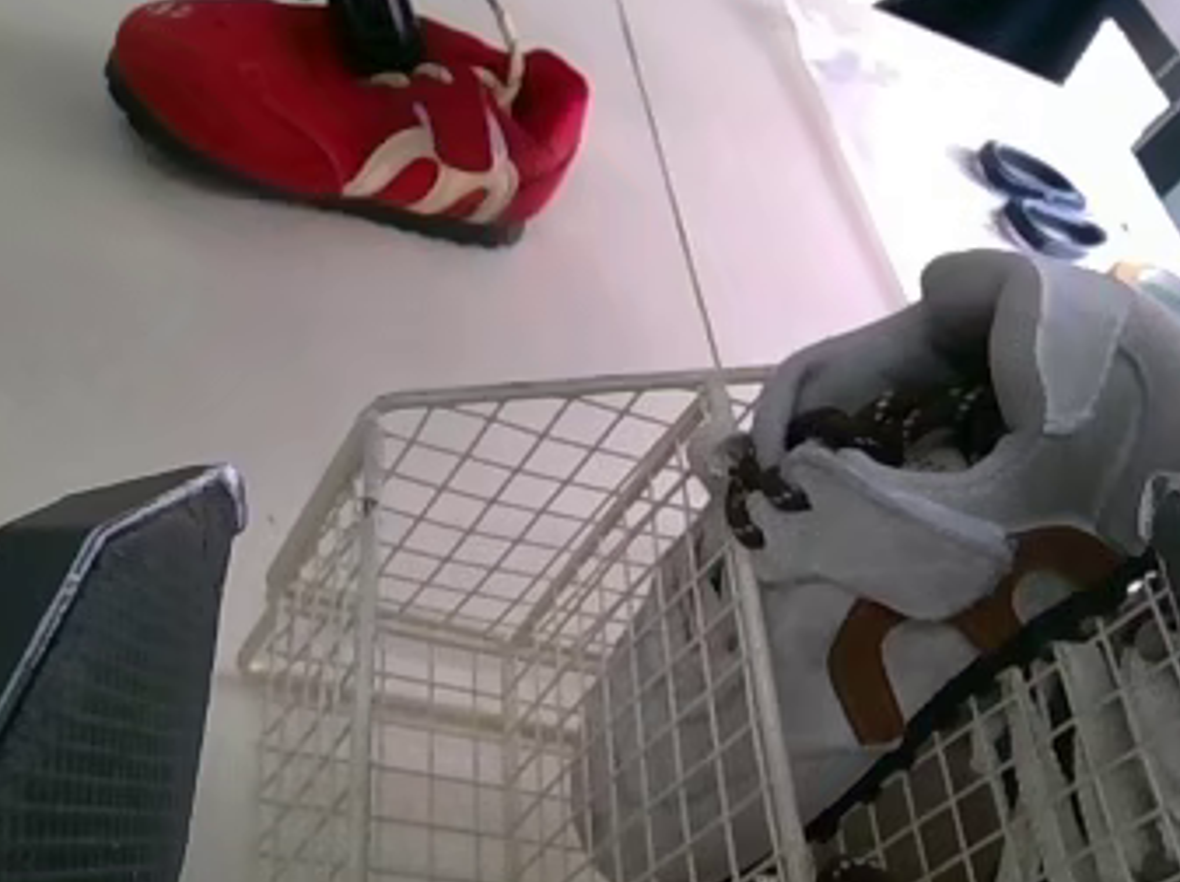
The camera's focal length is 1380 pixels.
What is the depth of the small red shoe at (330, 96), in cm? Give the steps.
Physical size ≈ 15.3 cm
Edge pixels: (116, 47), (573, 153)
Size in pixels = √((573 - 116)² + (153 - 47)²) = 469 px
Distance = focal length · physical size / size in pixels = 1380 · 15.3 / 469 = 45.0 cm
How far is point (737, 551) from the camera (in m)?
0.255
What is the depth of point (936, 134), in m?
0.753
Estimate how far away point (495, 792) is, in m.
0.364
